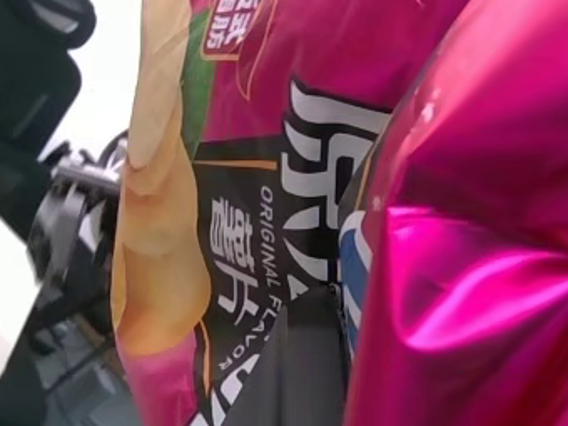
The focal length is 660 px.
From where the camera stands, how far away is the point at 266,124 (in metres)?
0.111

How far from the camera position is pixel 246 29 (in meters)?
0.117

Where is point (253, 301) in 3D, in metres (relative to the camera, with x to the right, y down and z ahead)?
(-0.006, 0.017, 0.124)

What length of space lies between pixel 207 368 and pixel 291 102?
0.057 m

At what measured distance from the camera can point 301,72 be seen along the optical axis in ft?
0.335

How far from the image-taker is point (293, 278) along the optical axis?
0.374 feet

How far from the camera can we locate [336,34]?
9.6 centimetres

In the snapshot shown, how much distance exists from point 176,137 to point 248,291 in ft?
0.105

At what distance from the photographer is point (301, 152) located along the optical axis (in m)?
0.106

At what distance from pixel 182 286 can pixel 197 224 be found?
18 mm

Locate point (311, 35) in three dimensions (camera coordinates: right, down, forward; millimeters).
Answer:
(4, -27, 100)

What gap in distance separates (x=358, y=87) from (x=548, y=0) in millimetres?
27

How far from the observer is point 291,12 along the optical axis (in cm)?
10.5

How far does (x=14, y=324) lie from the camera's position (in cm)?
60.5

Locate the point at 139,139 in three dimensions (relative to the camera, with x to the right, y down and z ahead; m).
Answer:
(-0.028, -0.014, 0.127)

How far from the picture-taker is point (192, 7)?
0.438 ft
